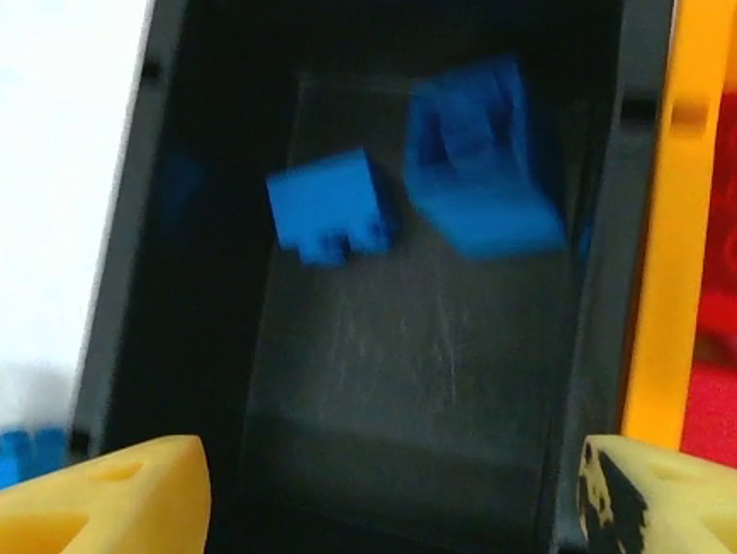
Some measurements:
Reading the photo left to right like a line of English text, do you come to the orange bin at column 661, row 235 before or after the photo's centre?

After

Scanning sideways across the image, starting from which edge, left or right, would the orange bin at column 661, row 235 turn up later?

Left

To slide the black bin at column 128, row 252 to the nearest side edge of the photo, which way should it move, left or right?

Left

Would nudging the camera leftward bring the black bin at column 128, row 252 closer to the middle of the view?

Yes

